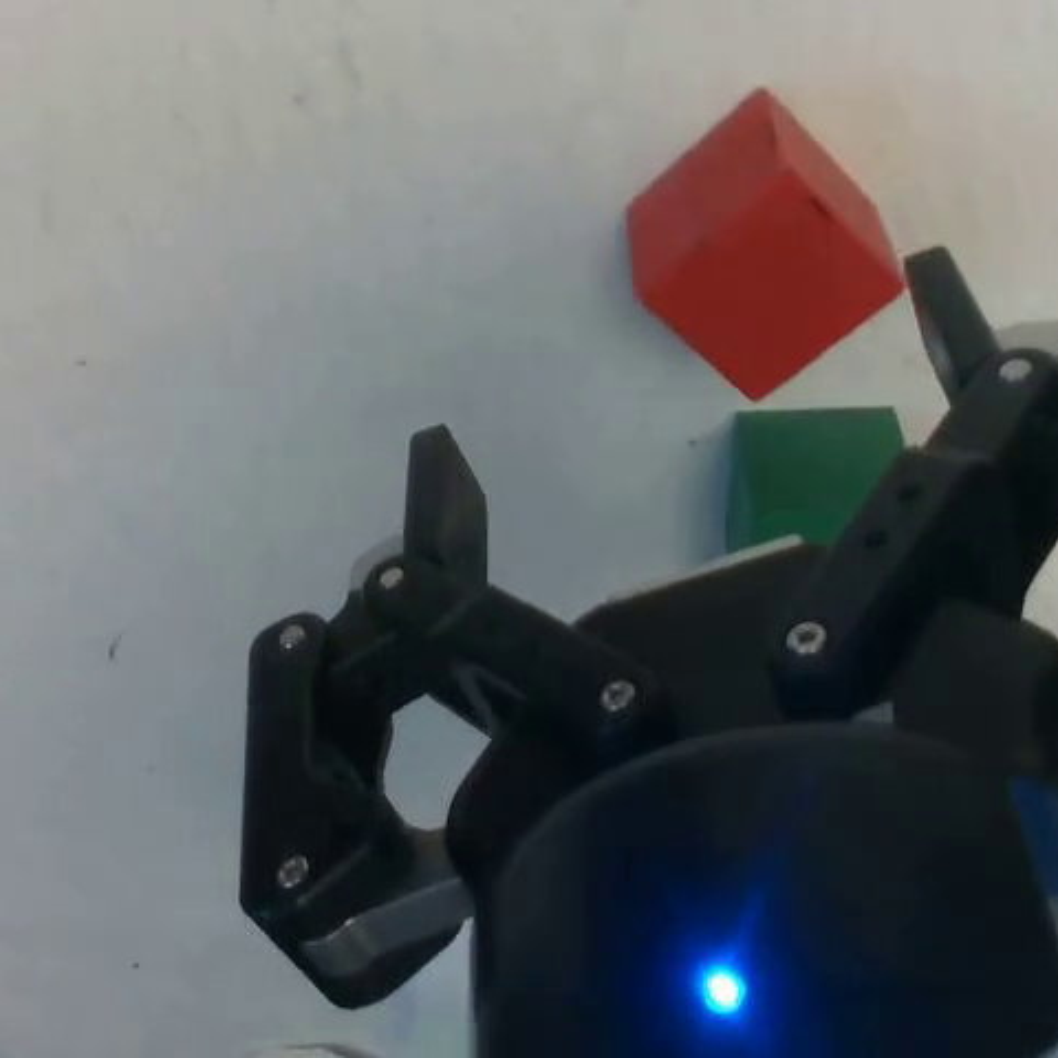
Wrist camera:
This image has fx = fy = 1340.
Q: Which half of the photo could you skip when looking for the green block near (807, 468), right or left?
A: left
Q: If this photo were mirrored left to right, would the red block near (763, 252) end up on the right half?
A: no
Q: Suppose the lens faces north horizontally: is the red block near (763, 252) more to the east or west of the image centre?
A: east
